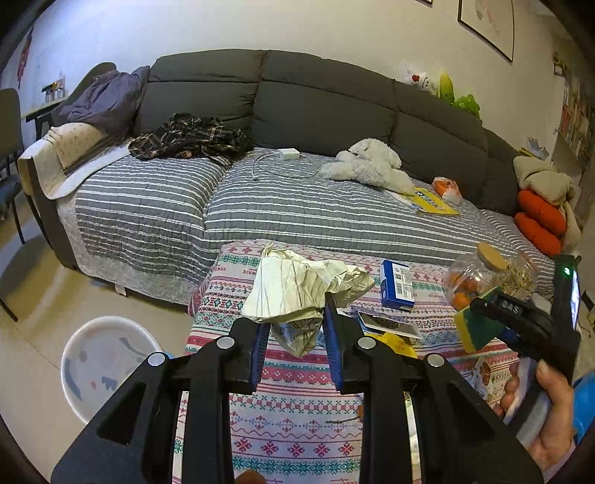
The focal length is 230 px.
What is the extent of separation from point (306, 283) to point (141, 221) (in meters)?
0.470

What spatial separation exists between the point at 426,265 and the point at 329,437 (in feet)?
1.352

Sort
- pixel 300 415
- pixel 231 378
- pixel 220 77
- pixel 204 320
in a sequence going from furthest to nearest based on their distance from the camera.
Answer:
pixel 220 77, pixel 204 320, pixel 300 415, pixel 231 378

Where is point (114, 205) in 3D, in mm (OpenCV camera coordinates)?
(-429, -86, 409)

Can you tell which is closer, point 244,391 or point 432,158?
point 244,391

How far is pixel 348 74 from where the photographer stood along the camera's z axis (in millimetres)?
766

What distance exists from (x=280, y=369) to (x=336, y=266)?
18.3cm

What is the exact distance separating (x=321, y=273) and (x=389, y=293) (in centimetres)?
27.0

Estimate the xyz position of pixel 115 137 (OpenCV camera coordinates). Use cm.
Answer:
(-72.7, -41.9, 63.0)

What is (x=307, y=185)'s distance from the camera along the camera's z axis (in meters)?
0.548

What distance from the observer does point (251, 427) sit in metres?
0.185

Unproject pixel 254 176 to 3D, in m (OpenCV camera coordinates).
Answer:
(-0.112, -0.170, 0.572)

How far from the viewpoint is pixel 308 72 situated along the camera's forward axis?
0.753m

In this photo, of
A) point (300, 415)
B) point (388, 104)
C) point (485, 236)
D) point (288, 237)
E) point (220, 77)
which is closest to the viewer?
point (300, 415)

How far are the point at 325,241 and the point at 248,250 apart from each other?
152 millimetres

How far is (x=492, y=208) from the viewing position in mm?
889

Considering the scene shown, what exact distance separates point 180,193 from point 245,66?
0.680m

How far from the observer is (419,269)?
0.440 meters

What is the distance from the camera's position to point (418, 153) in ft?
2.738

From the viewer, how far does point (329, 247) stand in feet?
1.487

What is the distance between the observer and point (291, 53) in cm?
75.6

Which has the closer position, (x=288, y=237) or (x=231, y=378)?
(x=231, y=378)

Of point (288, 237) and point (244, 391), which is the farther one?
point (288, 237)
